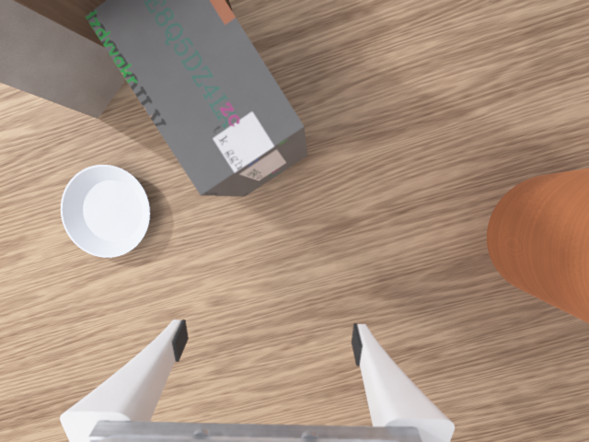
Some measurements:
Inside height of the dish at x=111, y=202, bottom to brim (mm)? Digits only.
8

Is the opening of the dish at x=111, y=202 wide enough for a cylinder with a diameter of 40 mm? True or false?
true

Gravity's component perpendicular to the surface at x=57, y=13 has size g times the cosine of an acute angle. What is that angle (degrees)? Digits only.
76

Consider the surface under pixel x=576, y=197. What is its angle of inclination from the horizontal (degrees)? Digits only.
88

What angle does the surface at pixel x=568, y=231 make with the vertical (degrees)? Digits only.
2

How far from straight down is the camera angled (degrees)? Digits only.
5

